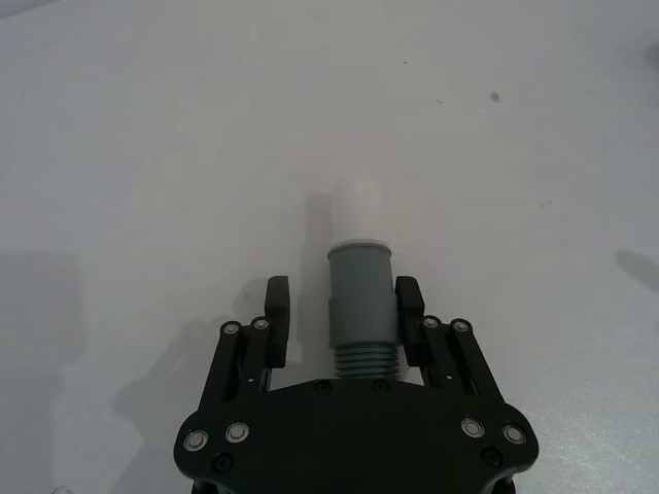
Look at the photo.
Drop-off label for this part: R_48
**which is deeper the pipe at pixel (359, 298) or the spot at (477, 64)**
The spot at (477, 64).

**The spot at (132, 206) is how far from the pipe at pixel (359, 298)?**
0.102 metres.

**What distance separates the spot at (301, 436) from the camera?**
0.099 metres.

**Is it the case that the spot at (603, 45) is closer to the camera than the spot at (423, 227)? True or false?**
False.

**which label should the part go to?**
It should go to R_48.

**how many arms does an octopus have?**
An octopus has eight arms.

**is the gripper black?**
Yes, it's black.

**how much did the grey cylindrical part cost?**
Can't tell from the photo.

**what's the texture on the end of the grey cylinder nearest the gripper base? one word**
Ridged

